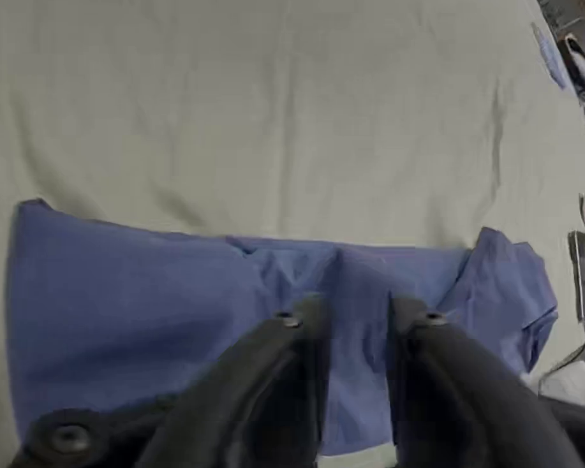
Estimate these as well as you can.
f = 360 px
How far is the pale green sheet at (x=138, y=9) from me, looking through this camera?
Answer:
Around 19 centimetres
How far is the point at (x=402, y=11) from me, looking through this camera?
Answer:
Around 36 centimetres
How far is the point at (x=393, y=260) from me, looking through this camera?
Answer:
Around 26 centimetres
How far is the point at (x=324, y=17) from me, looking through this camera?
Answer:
Around 28 centimetres
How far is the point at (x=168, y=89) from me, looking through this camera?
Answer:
Around 20 centimetres
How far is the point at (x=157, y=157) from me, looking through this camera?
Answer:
Around 20 centimetres
